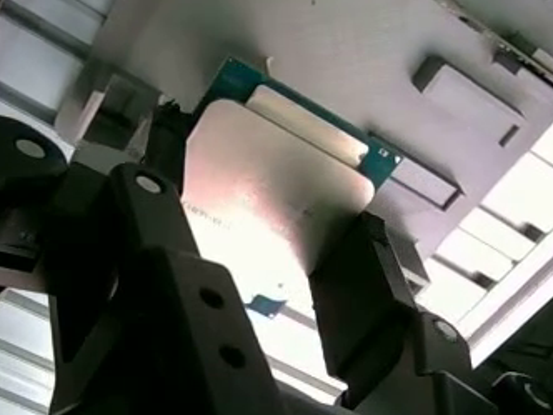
- Checking: how far is the spot at pixel (242, 177) from my camera right now (meters)?
- Around 0.145 m.
- The spot at pixel (408, 324) from the spot at pixel (422, 55), distance (meters)?
- I'd say 0.226 m.
- What distance is there between the spot at pixel (505, 282) and the spot at pixel (59, 324) (meters)?
- About 0.351 m.
- What depth would a depth sensor at the camera report for the spot at pixel (343, 189) (meters)?
- It's about 0.152 m away.
- From where the camera sits, does the spot at pixel (408, 324) lie nearer than the spot at pixel (59, 324)? Reply YES or NO.
- NO
- Find the distance between the spot at pixel (247, 374) and the camera. Report lengths in meters.
- The depth is 0.077 m.
